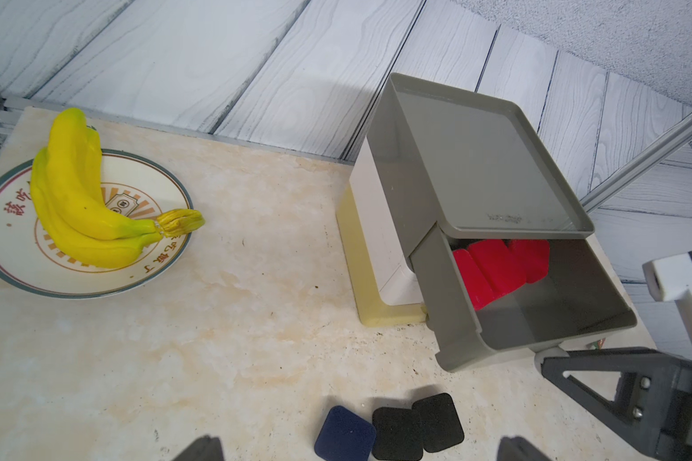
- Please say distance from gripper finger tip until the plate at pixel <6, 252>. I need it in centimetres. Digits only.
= 41.7
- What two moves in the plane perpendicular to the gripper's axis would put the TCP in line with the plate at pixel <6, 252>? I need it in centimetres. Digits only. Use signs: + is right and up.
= (-35.3, -3.0)
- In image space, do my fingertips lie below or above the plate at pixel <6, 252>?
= below
